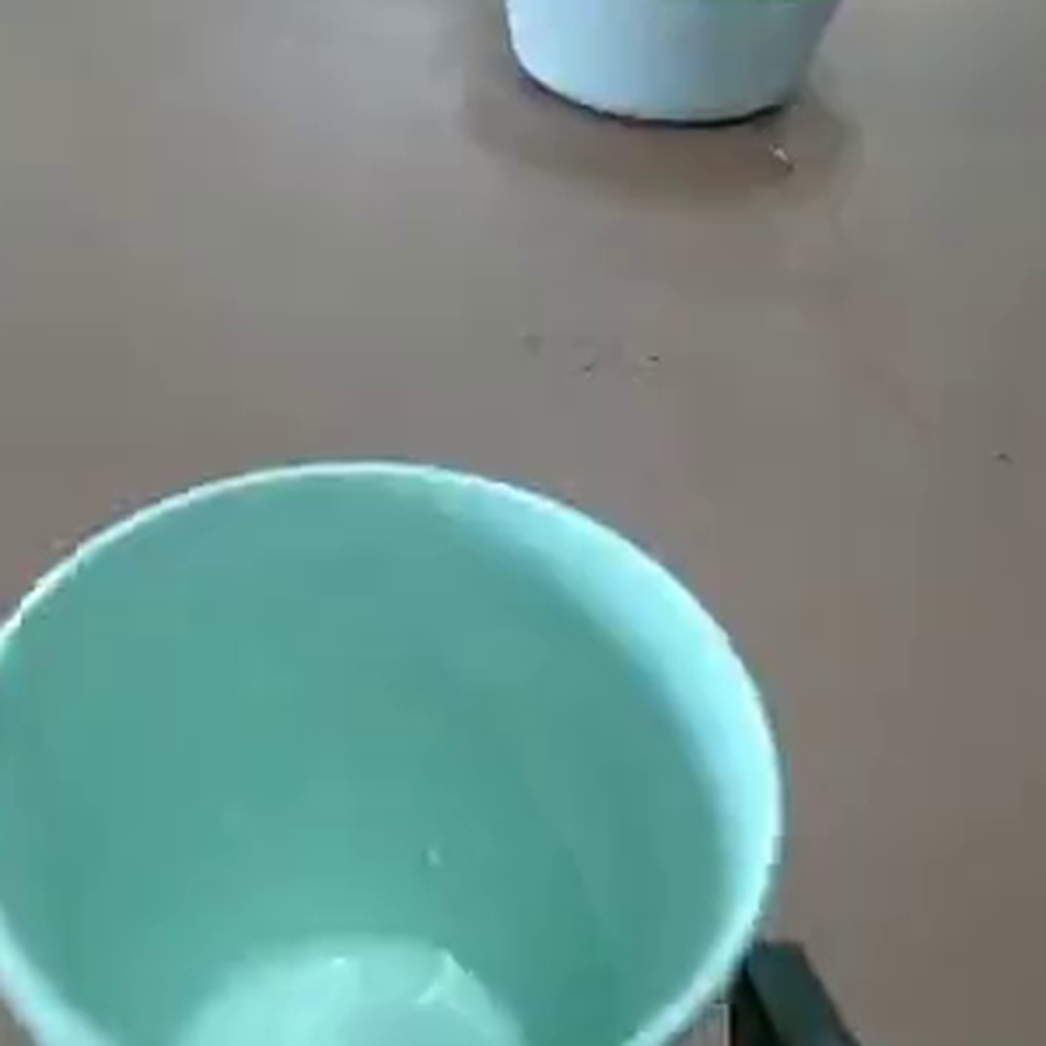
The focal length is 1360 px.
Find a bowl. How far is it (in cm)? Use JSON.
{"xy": [627, 50], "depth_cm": 41.2}
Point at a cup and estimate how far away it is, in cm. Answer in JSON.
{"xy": [362, 802], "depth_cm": 17.8}
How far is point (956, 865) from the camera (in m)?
0.215
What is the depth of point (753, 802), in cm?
12.4
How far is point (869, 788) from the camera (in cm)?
22.6
